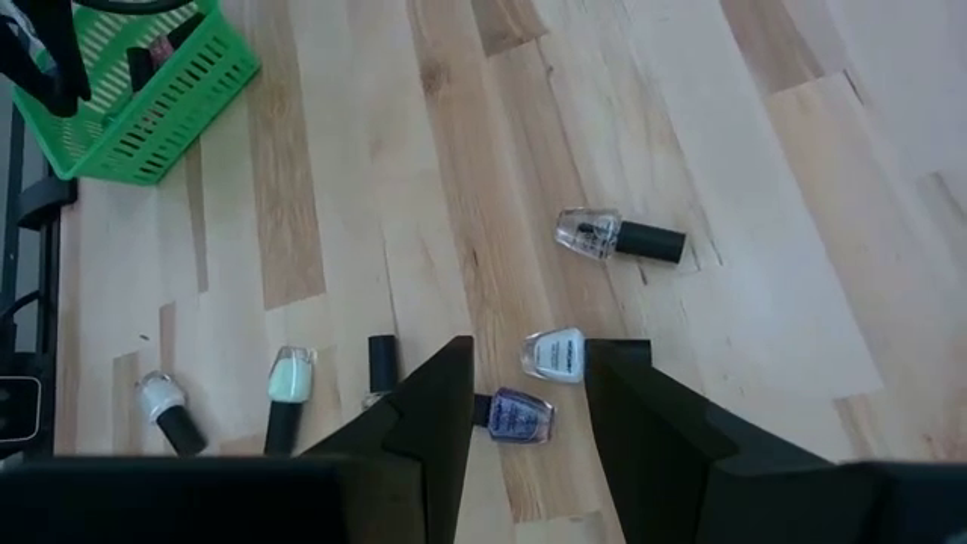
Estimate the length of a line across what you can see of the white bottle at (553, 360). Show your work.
Physical size: about 2.4 cm
Endpoints: (553, 331), (553, 381)
Size in pixels = 381 - 331 = 50 px
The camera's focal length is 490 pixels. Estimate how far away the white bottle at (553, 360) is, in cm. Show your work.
Depth = focal length * physical size / size in pixels = 490 * 2.4 / 50 = 23.5 cm
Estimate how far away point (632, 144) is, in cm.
26.3
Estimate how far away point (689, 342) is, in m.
0.234
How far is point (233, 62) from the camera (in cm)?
33.8
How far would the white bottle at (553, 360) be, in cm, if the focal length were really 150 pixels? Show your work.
Depth = focal length * physical size / size in pixels = 150 * 2.4 / 50 = 7.2 cm
